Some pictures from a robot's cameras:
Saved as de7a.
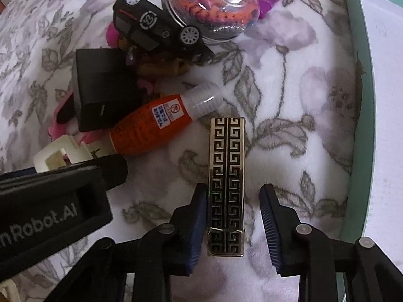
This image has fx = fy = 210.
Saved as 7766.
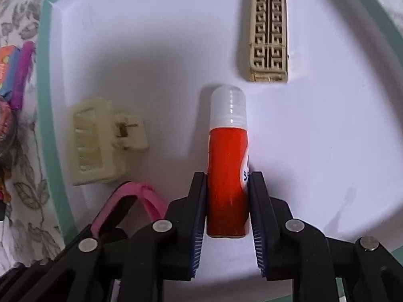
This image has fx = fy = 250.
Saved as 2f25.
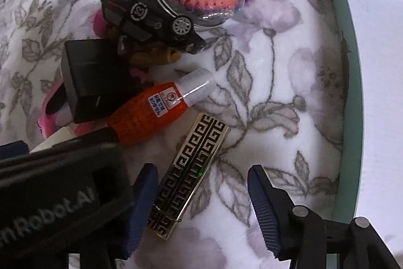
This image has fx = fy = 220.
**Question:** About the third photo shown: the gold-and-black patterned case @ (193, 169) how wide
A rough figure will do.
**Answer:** 2 centimeters

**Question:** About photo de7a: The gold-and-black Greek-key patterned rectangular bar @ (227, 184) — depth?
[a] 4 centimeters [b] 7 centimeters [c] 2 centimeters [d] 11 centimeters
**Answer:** [d] 11 centimeters

